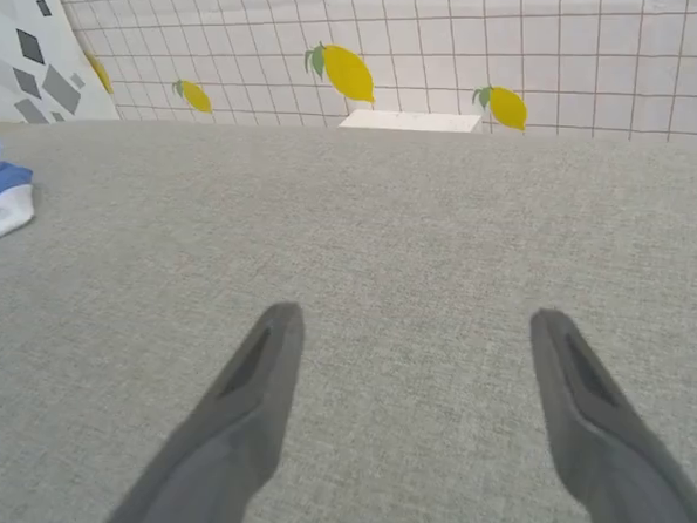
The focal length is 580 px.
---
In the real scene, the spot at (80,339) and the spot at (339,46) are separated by 75 centimetres, point to point.
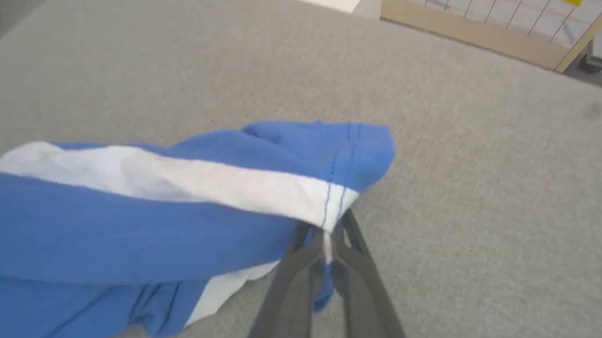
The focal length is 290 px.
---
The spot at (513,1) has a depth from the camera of 58 centimetres.
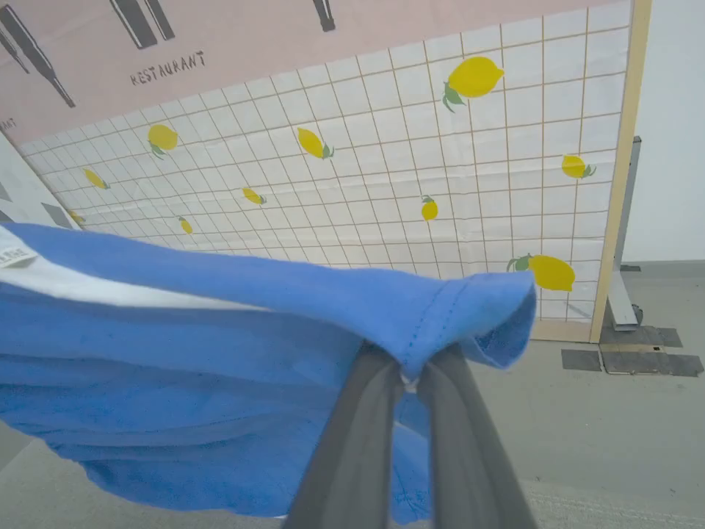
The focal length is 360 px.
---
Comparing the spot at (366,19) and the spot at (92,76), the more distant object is the spot at (92,76).
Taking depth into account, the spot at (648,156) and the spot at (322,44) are 59 centimetres apart.
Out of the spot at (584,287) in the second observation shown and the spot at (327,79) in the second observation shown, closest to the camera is the spot at (584,287) in the second observation shown.
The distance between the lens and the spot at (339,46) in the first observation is 88 centimetres.
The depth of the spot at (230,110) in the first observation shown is 108 centimetres.
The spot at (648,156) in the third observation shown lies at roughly 59 centimetres from the camera.
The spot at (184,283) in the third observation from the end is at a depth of 25 centimetres.
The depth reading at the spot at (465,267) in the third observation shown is 68 centimetres.
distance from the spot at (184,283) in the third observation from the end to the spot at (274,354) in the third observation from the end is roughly 16 centimetres
